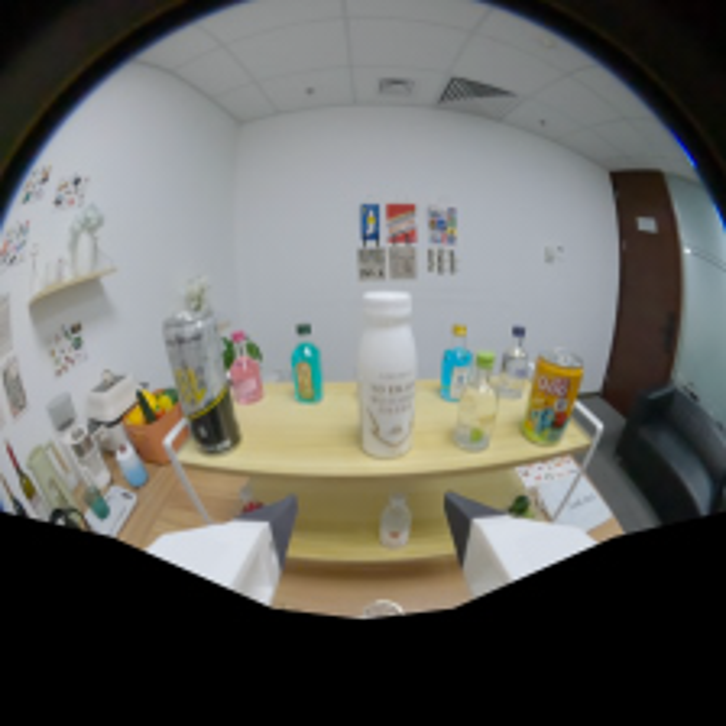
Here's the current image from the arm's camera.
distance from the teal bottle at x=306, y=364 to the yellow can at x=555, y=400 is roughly 28.3 cm
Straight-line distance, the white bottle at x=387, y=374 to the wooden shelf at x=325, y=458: 10.5 cm.
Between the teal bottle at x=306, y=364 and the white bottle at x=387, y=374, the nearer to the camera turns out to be the white bottle.
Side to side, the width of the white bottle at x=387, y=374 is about 4.9 cm.
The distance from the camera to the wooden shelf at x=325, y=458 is 26.2 cm.
